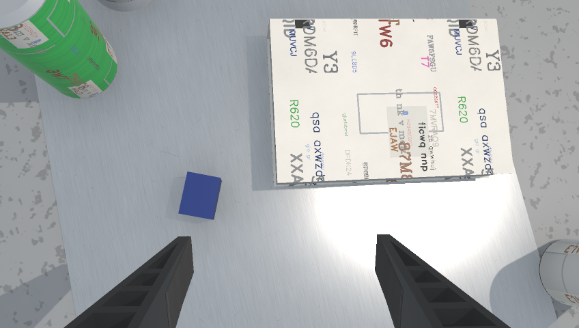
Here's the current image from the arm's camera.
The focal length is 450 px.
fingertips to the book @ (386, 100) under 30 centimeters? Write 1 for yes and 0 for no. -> 1
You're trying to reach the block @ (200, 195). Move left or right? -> Confirmed: left.
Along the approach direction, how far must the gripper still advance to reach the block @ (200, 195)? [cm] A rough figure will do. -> Approximately 15 centimeters.
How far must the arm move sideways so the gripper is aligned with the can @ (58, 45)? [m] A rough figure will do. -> For the can @ (58, 45): 0.13 meters to the left.
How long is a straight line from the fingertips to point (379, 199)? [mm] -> 205 millimeters in a straight line.
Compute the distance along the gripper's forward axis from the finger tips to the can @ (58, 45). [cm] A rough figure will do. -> Still 11 centimeters.
